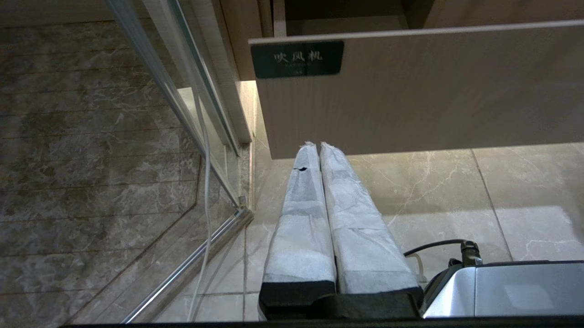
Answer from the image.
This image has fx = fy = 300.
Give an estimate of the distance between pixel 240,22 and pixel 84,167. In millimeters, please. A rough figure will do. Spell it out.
four hundred seventy-one millimetres

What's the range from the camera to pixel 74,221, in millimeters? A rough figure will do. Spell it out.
five hundred ninety-three millimetres

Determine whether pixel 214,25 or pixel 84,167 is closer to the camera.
pixel 214,25

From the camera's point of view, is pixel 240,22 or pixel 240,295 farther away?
pixel 240,295

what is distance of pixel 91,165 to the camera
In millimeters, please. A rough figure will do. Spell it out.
six hundred fifty-two millimetres

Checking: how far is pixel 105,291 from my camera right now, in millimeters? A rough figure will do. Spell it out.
five hundred thirty-six millimetres

